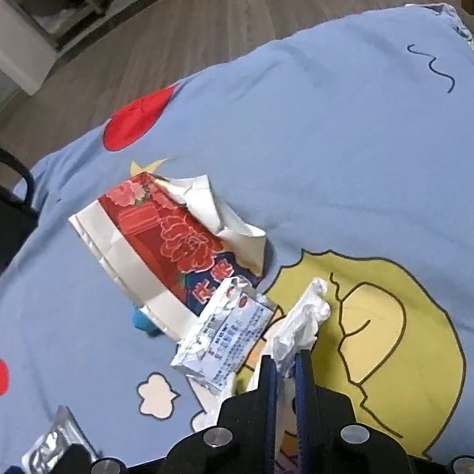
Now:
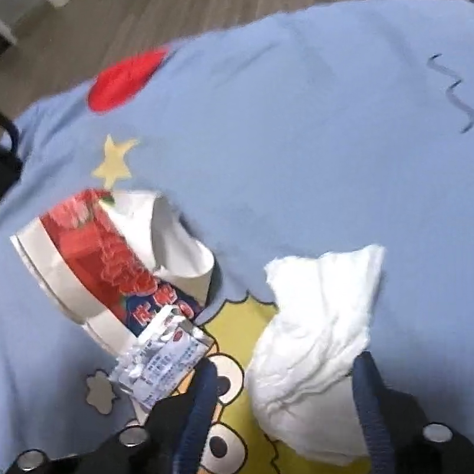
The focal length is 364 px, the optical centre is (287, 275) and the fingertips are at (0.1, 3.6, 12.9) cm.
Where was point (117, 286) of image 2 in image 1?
[176, 262]
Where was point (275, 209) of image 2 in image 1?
[312, 179]
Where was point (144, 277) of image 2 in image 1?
[202, 252]
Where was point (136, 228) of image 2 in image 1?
[197, 195]
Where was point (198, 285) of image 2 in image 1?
[257, 249]
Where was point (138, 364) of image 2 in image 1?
[203, 340]
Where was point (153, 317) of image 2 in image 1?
[213, 292]
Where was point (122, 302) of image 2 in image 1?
[181, 280]
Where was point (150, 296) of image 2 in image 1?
[208, 272]
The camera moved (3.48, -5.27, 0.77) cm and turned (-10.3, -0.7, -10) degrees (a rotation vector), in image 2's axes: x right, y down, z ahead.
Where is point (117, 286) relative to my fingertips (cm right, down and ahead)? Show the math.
Match in image 1: (176, 262)
Lens distortion: large, but it mostly cancels out here
Without the rotation = (176, 262) rotated by (10.3, 0.7, 10) degrees = (188, 176)
Parallax in y = 176 - 286 = -110 px
Pixels from centre = 176 - 275 = -99 px
Depth = (focal length × move down - pixels from centre × move ahead) / parallax = (364 × (-5.27) - (-99) × 0.77) / (-110) = (-1918.28 - (-76.23)) / (-110) = -1842.05 / (-110) = 16.7 cm
Right of the camera ≈ -8.5 cm
Down from the camera ≈ 0.5 cm
Offset = (right, down, depth) - fingertips = (-8.5, 0.5, 16.7) - (0.1, 3.6, 12.9) = (-8.6, -3.1, 3.8) cm
Would the fingertips close on that exact spot? no
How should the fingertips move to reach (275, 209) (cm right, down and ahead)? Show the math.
Match in image 1: (312, 179)
Lens distortion: small
Without the rotation = (312, 179) rotated by (10.3, 0.7, 10) degrees = (342, 112)
Parallax in y = 112 - 209 = -97 px
Pixels from centre = 112 - 275 = -163 px
Depth = (focal length × move down - pixels from centre × move ahead) / parallax = (364 × (-5.27) - (-163) × 0.77) / (-97) = (-1918.28 - (-125.51)) / (-97) = -1792.77 / (-97) = 18.5 cm
Right of the camera = (x - centre x) × depth / focal length = (275 - 287) × 18.5 / 364 = -0.6 cm
Down from the camera = (y - centre y) × depth / focal length = (209 - 275) × 18.5 / 364 = -3.4 cm
Offset = (right, down, depth) - fingertips = (-0.6, -3.4, 18.5) - (0.1, 3.6, 12.9) = (-0.7, -7.0, 5.6) cm
Would the fingertips close on that exact spot? no
